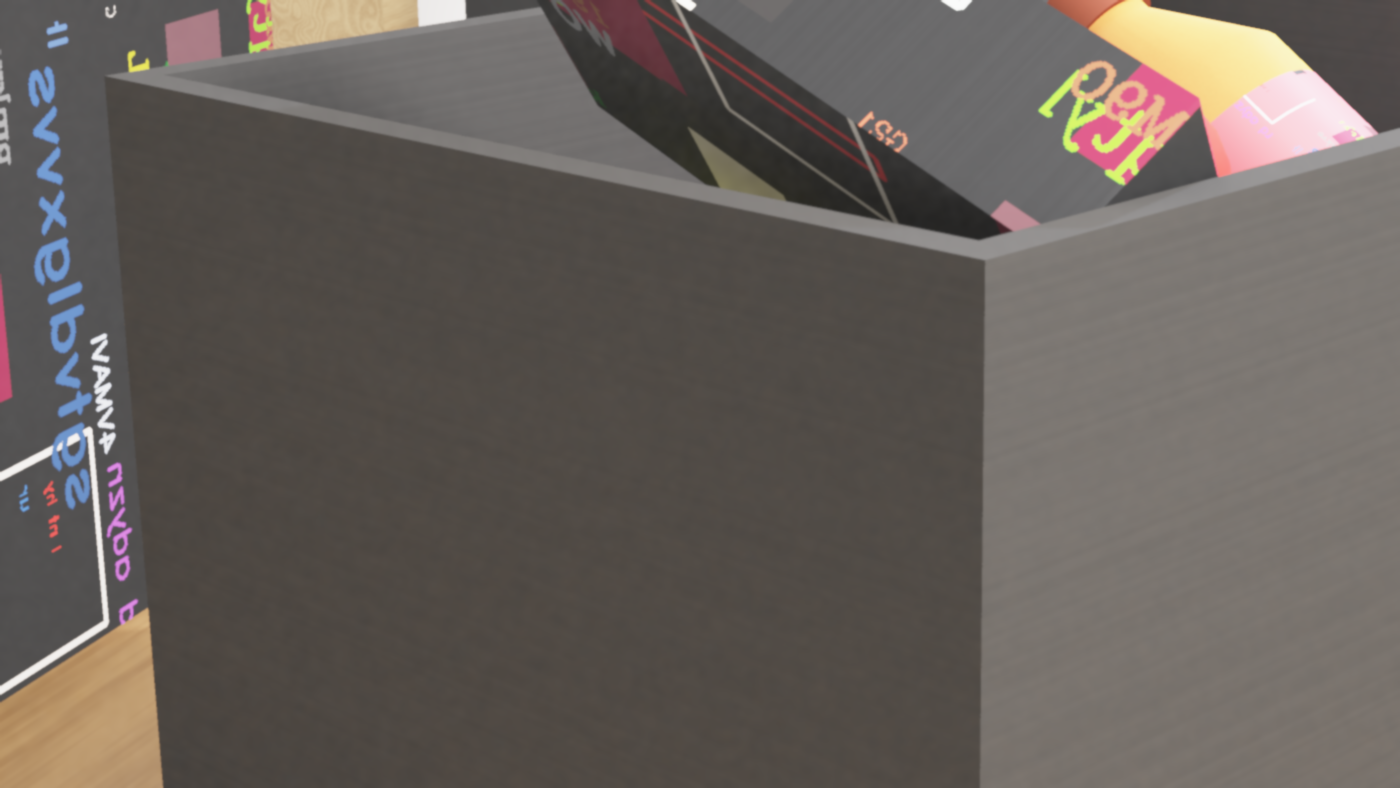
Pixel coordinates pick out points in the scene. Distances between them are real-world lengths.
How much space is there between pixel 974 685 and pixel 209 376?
0.738 feet

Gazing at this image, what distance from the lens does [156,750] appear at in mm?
809

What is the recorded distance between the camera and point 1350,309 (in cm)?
52.0

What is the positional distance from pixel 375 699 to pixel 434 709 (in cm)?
2.1

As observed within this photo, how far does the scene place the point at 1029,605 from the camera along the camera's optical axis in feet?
1.535

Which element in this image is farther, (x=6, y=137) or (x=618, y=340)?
(x=6, y=137)

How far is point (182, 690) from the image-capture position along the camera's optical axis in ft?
2.152

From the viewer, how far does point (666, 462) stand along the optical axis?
0.510m

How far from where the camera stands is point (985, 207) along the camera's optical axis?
483mm

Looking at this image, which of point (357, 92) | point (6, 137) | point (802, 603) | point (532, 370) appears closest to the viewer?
point (802, 603)

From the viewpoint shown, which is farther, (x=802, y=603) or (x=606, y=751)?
(x=606, y=751)

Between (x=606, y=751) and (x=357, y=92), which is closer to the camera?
(x=606, y=751)

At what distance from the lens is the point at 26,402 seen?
1.345 meters

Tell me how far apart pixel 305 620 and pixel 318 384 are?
0.188 ft

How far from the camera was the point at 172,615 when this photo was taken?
2.139 feet

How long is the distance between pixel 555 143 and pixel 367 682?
0.563 feet

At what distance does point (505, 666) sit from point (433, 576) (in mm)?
26

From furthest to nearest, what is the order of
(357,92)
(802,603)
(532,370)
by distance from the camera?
1. (357,92)
2. (532,370)
3. (802,603)

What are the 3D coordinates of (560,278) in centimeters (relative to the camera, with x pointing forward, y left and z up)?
(52.1, 2.6, 2.2)

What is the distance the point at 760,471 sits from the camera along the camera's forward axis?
19.35 inches

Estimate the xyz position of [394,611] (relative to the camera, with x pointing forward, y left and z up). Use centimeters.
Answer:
(58.4, 6.5, -4.6)

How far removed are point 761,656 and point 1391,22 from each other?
391 mm

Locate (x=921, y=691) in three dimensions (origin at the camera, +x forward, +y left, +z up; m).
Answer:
(0.474, -0.038, -0.051)
